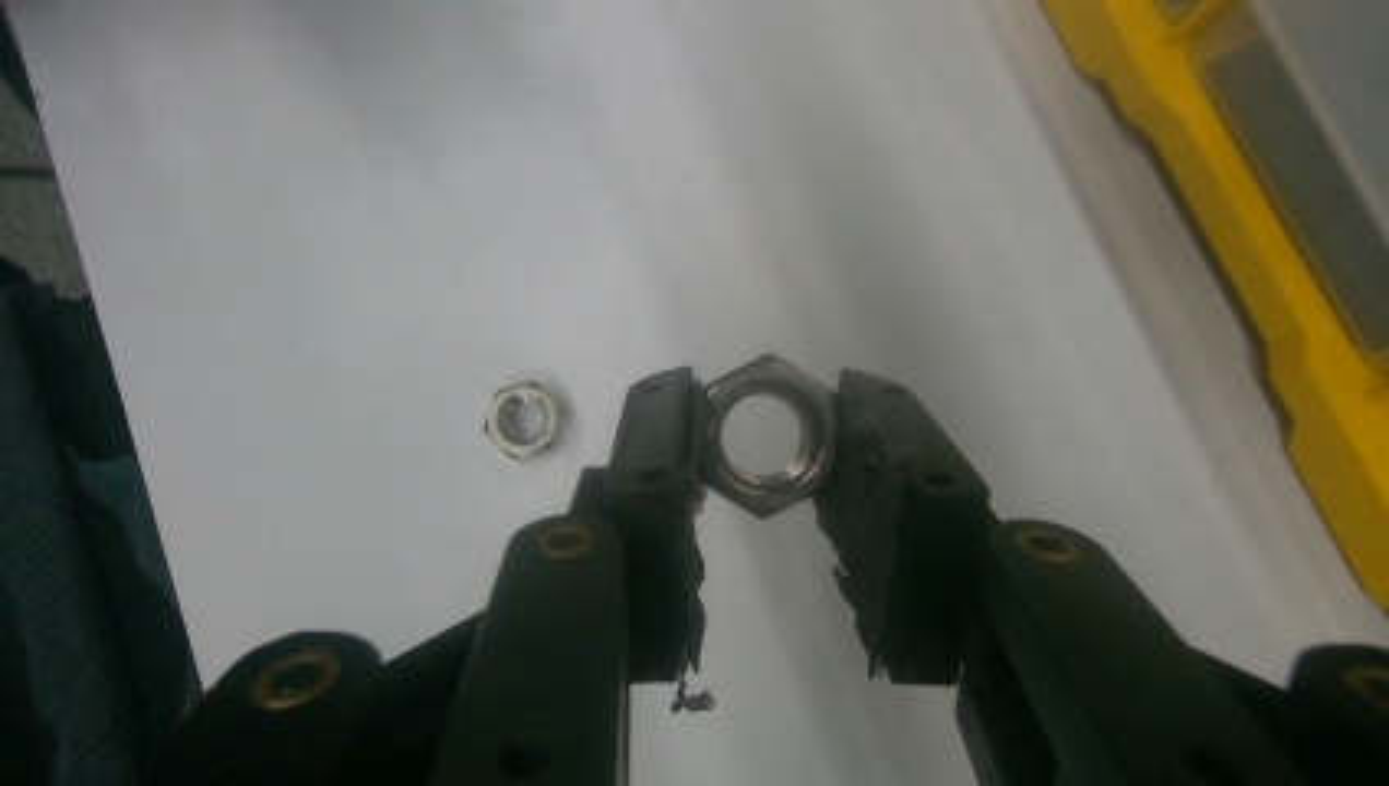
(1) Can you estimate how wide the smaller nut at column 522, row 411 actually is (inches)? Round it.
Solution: Around 1 in, I'd say.
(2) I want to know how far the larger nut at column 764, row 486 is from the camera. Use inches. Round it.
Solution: Roughly 4 in from the viewpoint.
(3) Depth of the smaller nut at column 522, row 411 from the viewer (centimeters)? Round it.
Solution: I'd estimate 22 cm.
